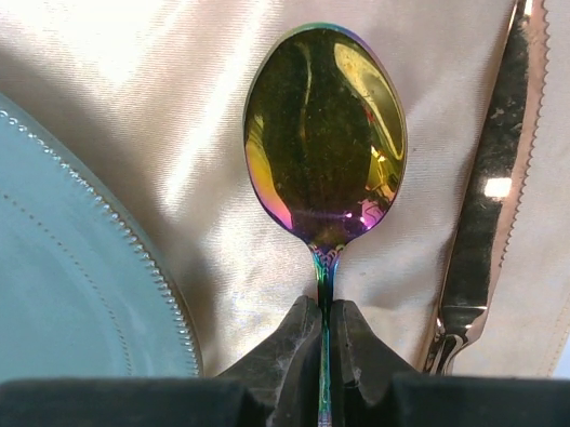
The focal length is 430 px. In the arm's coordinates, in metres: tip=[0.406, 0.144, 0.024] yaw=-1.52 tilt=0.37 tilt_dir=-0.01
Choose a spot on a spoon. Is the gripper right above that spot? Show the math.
Spoon: pixel (323, 130)
Where the gripper would land: (326, 296)
Error right in the image: about -0.001 m
Error up in the image: about 0.064 m
Image right, in the arm's axes = (cos(yaw), sin(yaw)) = (cos(-1.52), sin(-1.52)) = (0.051, -0.999)
Image up, in the arm's axes = (-sin(yaw), cos(yaw)) = (0.999, 0.051)
Move = error right * image right + error up * image up = -0.001 * (0.051, -0.999) + 0.064 * (0.999, 0.051) = (0.064, 0.004) m
New position = tip + move = (0.406, 0.144) + (0.064, 0.004) = (0.470, 0.148) m
Distance to move = sqrt(0.064^2 + 0.004^2) = 0.064 m
Lined up (within 0.02 m)? 0.064 >= 0.02, so no
